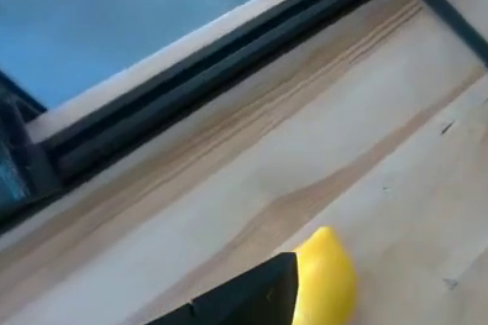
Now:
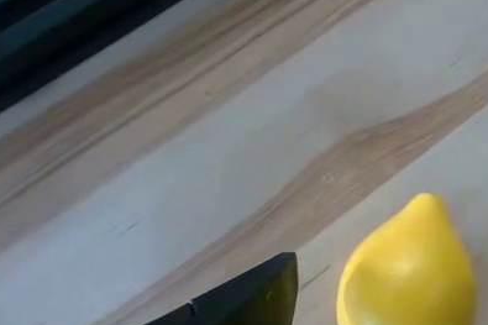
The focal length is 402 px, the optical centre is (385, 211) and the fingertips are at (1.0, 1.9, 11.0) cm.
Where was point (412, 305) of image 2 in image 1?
[317, 290]
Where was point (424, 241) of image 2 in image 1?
[325, 255]
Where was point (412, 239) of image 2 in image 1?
[316, 254]
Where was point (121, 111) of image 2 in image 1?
[135, 193]
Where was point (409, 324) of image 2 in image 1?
[316, 300]
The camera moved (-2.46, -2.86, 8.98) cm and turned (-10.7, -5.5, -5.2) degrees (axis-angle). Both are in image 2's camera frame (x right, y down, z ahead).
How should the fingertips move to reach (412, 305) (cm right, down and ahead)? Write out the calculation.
Same point in image 1: (317, 290)
Lens distortion: small
With the camera's turn undone = (317, 290) rotated by (10.7, 5.5, 5.2) degrees = (354, 209)
Disparity in y = 209 - 305 = -96 px
Pixels from centre = 209 - 211 = -2 px
Depth = (focal length * move down - pixels from centre * move ahead) / disparity = (402 * (-2.86) - (-2) * 8.98) / (-96) = (-1149.72 - (-17.96)) / (-96) = -1131.76 / (-96) = 11.8 cm
Right of the camera = (x - centre x) * depth / focal length = (412 - 385) * 11.8 / 402 = 0.8 cm
Down from the camera = (y - centre y) * depth / focal length = (305 - 211) * 11.8 / 402 = 2.8 cm
From the fingertips = (right, down, depth) - fingertips = (0.8, 2.8, 11.8) - (1.0, 1.9, 11.0) = (-0.2, 0.9, 0.8) cm
Would closing now pinch that exact spot? maybe
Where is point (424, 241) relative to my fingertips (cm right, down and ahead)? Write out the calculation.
Same point in image 1: (325, 255)
Lens distortion: small
With the camera's turn undone = (325, 255) rotated by (10.7, 5.5, 5.2) degrees = (364, 176)
Disparity in y = 176 - 241 = -65 px
Pixels from centre = 176 - 211 = -35 px
Depth = (focal length * move down - pixels from centre * move ahead) / disparity = (402 * (-2.86) - (-35) * 8.98) / (-65) = (-1149.72 - (-314.3)) / (-65) = -835.42 / (-65) = 12.9 cm
Right of the camera = (x - centre x) * depth / focal length = (424 - 385) * 12.9 / 402 = 1.3 cm
Down from the camera = (y - centre y) * depth / focal length = (241 - 211) * 12.9 / 402 = 1.0 cm
From the fingertips = (right, down, depth) - fingertips = (1.3, 1.0, 12.9) - (1.0, 1.9, 11.0) = (0.3, -0.9, 1.9) cm
Would closing now pinch that exact spot? no
